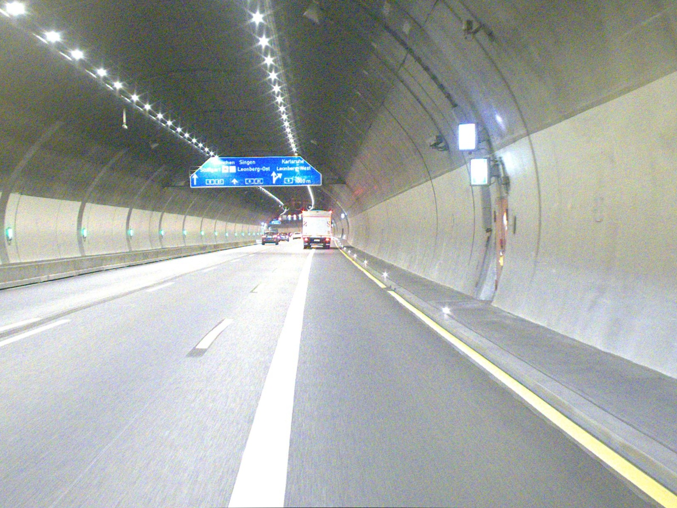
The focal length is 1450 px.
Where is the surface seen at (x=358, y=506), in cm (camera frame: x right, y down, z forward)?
(11, 140, 808)

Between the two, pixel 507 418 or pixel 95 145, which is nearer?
pixel 507 418

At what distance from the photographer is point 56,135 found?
6032 cm

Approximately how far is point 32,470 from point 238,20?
1450 inches

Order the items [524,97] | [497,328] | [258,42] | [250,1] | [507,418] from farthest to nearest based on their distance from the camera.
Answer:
[258,42] > [250,1] > [524,97] > [497,328] > [507,418]

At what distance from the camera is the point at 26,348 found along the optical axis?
18509mm

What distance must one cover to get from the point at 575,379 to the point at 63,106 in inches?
1750

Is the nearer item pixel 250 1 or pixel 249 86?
pixel 250 1

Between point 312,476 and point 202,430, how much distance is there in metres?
2.27

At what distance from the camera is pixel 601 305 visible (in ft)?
61.3

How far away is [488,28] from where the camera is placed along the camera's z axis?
900 inches

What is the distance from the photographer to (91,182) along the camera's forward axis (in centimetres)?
7665

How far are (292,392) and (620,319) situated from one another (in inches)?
206

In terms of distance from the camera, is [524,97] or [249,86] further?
[249,86]

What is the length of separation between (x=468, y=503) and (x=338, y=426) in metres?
3.34

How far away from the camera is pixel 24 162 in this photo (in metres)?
58.6

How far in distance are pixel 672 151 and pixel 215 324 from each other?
32.6 feet

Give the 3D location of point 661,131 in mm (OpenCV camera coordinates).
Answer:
(3518, -1327, 15823)

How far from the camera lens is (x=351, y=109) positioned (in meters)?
57.3

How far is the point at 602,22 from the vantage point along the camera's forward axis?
1663cm

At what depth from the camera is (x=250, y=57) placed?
54.9m

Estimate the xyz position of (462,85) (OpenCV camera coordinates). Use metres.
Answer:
(2.53, -3.40, 29.52)

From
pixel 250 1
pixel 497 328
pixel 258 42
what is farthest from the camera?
pixel 258 42
